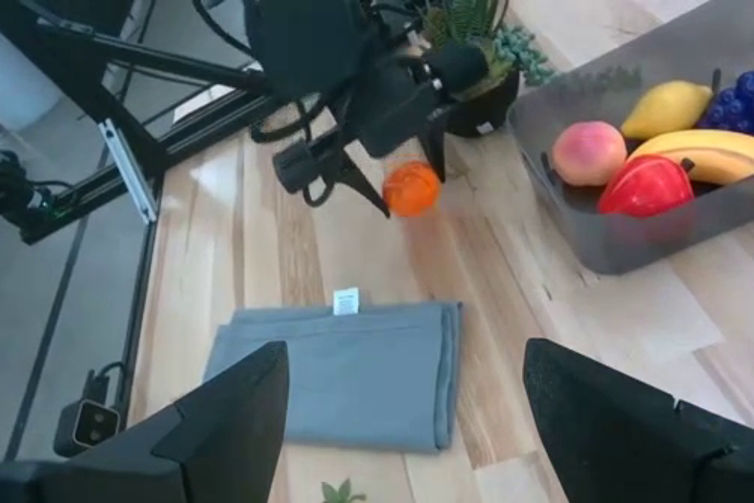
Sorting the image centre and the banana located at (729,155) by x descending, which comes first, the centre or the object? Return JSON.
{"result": "the object"}
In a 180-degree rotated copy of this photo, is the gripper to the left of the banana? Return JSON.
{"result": "no"}
